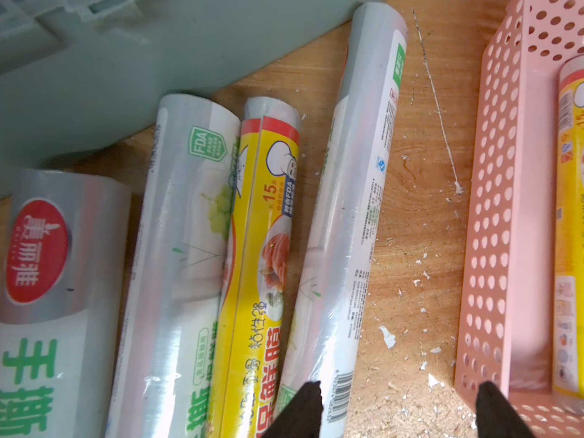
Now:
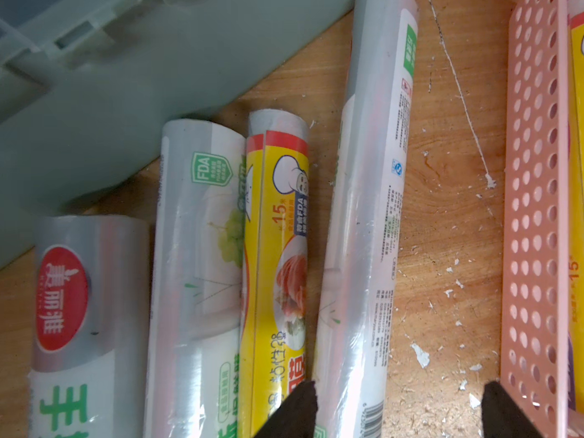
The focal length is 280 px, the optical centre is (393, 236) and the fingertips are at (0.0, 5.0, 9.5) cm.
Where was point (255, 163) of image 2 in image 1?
[250, 144]
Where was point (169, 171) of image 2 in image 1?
[166, 140]
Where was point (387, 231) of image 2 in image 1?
[368, 218]
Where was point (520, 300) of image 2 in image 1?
[477, 290]
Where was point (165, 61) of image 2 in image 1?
[178, 39]
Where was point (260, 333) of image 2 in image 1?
[242, 302]
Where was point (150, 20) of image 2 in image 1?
[172, 1]
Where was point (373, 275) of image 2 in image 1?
[353, 256]
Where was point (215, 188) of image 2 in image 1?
[209, 162]
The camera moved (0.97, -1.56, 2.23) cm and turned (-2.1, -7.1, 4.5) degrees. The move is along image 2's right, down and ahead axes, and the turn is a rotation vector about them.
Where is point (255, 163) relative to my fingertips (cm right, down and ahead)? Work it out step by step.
Same point in image 1: (250, 144)
Lens distortion: small
Corrected for the turn = (250, 144) rotated by (2.1, 7.1, -4.5) degrees = (283, 148)
Disparity in x = 283 - 255 = 28 px
Pixels from centre = 283 - 393 = -110 px
Depth = (focal length × move right - pixels from centre × move ahead) / disparity = (280 × 0.97 - (-110) × 2.23) / 28 = (271.6 - (-245.3)) / 28 = 516.9 / 28 = 18.5 cm
Right of the camera ≈ -9.2 cm
Down from the camera ≈ -4.5 cm
Offset = (right, down, depth) - fingertips = (-9.2, -4.5, 18.5) - (0.0, 5.0, 9.5) = (-9.2, -9.5, 9.0) cm
Between the fingers? no
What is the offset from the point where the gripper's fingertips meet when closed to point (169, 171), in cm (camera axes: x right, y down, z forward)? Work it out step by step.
Same point in image 1: (166, 140)
Lens distortion: small
Corrected for the turn = (166, 140) rotated by (2.1, 7.1, -4.5) degrees = (210, 153)
Disparity in x = 210 - 169 = 41 px
Pixels from centre = 210 - 393 = -183 px
Depth = (focal length × move right - pixels from centre × move ahead) / disparity = (280 × 0.97 - (-183) × 2.23) / 41 = (271.6 - (-408.09)) / 41 = 679.69 / 41 = 16.6 cm
Right of the camera ≈ -13.3 cm
Down from the camera ≈ -3.6 cm
Offset = (right, down, depth) - fingertips = (-13.3, -3.6, 16.6) - (0.0, 5.0, 9.5) = (-13.3, -8.6, 7.1) cm
Between the fingers? no
